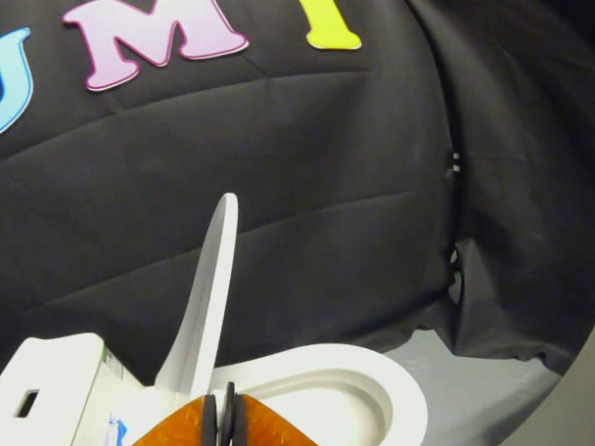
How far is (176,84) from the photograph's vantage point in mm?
611

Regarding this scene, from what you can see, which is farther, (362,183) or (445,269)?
(445,269)

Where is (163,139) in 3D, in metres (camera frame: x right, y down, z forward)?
(-0.285, -0.224, 0.639)

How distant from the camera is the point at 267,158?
77.0 cm

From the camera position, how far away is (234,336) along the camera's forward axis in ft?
2.937

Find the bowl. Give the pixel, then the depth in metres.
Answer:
[362, 396], 0.536 metres

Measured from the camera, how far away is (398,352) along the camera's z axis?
1.282m

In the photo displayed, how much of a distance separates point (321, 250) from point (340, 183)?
0.769 ft

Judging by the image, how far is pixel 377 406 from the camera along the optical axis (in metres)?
0.496

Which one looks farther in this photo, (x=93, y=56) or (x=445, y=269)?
(x=445, y=269)

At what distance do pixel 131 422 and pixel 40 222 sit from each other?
1.791 ft

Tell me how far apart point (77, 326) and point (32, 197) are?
432mm

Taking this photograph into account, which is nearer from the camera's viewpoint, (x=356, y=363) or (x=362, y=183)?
(x=356, y=363)

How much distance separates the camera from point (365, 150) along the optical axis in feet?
2.903

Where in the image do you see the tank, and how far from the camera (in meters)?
[33, 411], 0.255 meters

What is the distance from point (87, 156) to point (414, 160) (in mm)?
932

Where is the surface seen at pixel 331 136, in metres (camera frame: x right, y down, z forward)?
(0.100, -0.269, 0.825)

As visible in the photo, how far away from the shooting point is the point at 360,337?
1.202m

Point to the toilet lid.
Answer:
(207,299)

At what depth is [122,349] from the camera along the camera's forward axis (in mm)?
738
